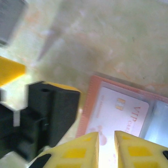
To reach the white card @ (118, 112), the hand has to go right.
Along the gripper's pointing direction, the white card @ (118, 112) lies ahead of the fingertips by 5 cm.
